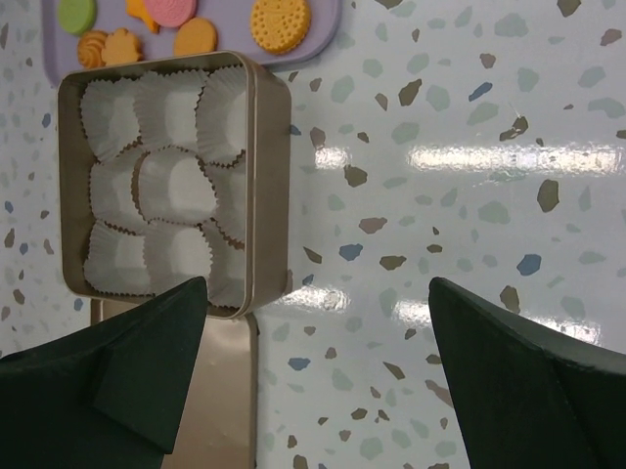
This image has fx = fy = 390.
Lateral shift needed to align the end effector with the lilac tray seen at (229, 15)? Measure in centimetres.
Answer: left 7 centimetres
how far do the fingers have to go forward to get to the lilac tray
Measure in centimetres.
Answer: 26 centimetres
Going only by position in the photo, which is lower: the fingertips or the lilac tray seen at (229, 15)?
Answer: the fingertips
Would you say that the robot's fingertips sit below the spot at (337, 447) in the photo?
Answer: no
